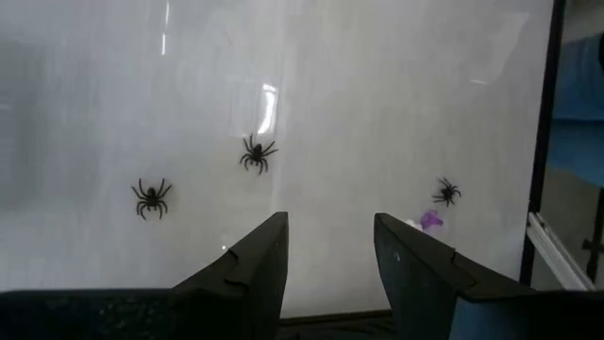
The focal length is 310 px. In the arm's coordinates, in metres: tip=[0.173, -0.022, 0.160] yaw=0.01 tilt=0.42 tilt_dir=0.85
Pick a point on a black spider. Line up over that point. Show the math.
Black spider: at (257, 154)
Spot straight below the gripper: (262, 187)
Error right in the picture ≈ -0.005 m
Error up in the picture ≈ 0.028 m
Picture right, in the arm's axes = (cos(yaw), sin(yaw)) = (cos(0.01), sin(0.01)) = (1.000, 0.010)
Picture up, in the arm's axes = (-sin(yaw), cos(yaw)) = (-0.010, 1.000)
Move = error right · picture right + error up · picture up = -0.005 · (1.000, 0.010) + 0.028 · (-0.010, 1.000) = (-0.005, 0.028) m
Target = tip + move = (0.173, -0.022) + (-0.005, 0.028) = (0.168, 0.006) m
Length of the move = √((-0.005)² + 0.028²) = 0.028 m
Lined up before the move (within 0.02 m)? 0.028 ≥ 0.02, so no
